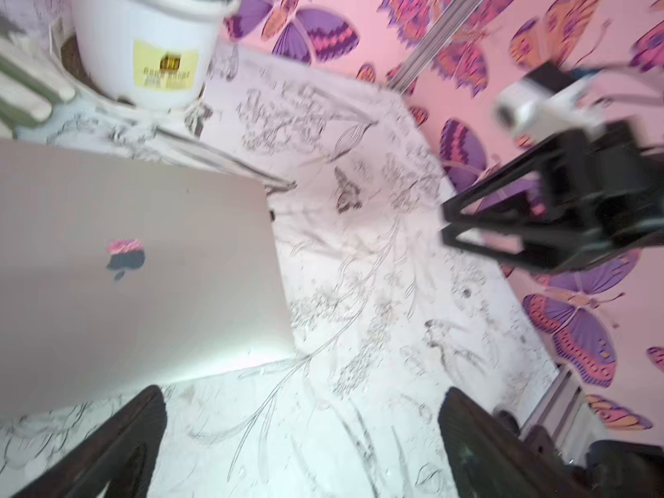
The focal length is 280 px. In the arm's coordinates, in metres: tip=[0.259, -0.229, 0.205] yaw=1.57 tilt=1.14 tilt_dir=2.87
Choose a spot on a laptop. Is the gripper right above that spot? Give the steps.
Laptop: pixel (99, 277)
Spot straight below the gripper: (191, 429)
Gap right in the picture ≈ -0.102 m
Gap up in the picture ≈ 0.106 m
Picture right, in the arm's axes = (cos(yaw), sin(yaw)) = (cos(1.57), sin(1.57)) = (0.001, 1.000)
Picture up, in the arm's axes = (-sin(yaw), cos(yaw)) = (-1.000, 0.001)
Move = gap right * picture right + gap up * picture up = -0.102 * (0.001, 1.000) + 0.106 * (-1.000, 0.001) = (-0.106, -0.102) m
Target = tip + move = (0.259, -0.229) + (-0.106, -0.102) = (0.153, -0.331) m
Distance to move = sqrt((-0.106)^2 + (-0.102)^2) = 0.147 m
Lined up (within 0.02 m)? 0.147 >= 0.02, so no
